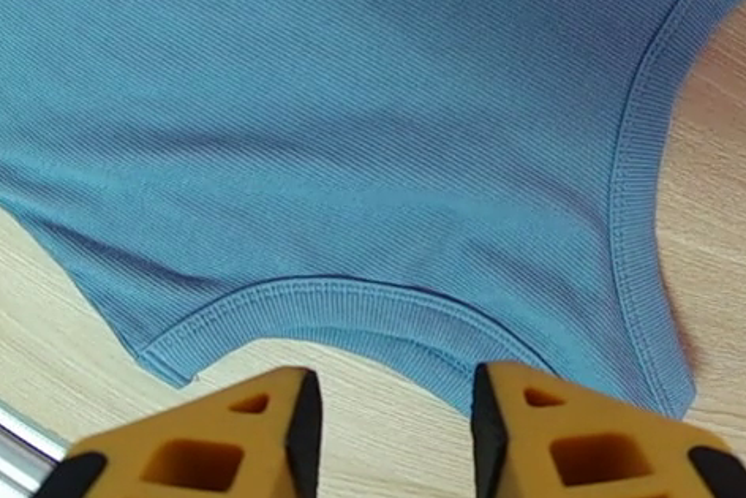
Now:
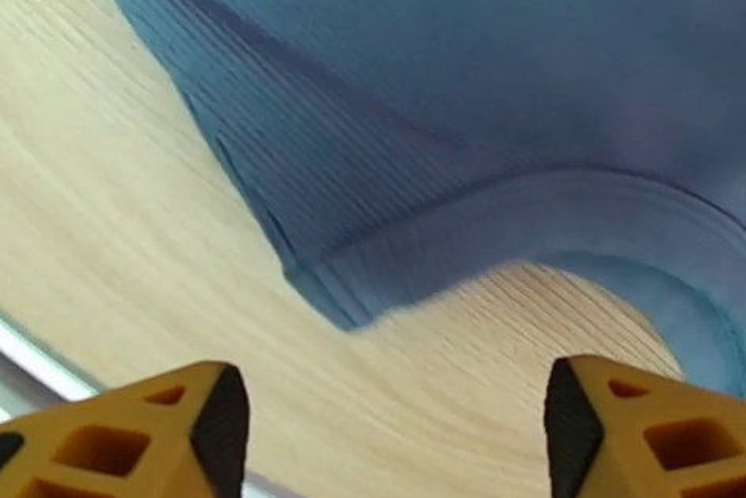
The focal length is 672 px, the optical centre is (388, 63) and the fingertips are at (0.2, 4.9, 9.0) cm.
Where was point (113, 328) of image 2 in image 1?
[83, 415]
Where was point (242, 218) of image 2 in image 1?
[118, 338]
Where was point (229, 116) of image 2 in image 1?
[92, 286]
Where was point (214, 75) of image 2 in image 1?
[83, 268]
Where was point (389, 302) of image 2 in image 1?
[193, 368]
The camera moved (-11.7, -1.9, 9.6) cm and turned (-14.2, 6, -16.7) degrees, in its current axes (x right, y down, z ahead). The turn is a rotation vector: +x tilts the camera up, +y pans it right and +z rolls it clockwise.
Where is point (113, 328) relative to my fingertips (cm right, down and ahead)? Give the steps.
Match in image 1: (83, 415)
Lens distortion: too large to triangulate
Estimated depth ≈ 14.2 cm
Right of the camera ≈ -6.7 cm
Down from the camera ≈ 6.4 cm
From the fingertips = (right, down, depth) - fingertips = (-6.7, 6.4, 14.2) - (0.2, 4.9, 9.0) = (-6.9, 1.5, 5.2) cm
Between the fingers? no
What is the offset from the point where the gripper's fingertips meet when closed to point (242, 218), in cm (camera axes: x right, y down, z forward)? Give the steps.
Match in image 1: (118, 338)
Lens distortion: too large to triangulate
Estimated depth ≈ 13.6 cm
Right of the camera ≈ -3.1 cm
Down from the camera ≈ 3.3 cm
From the fingertips = (right, down, depth) - fingertips = (-3.1, 3.3, 13.6) - (0.2, 4.9, 9.0) = (-3.3, -1.6, 4.6) cm
Between the fingers? no
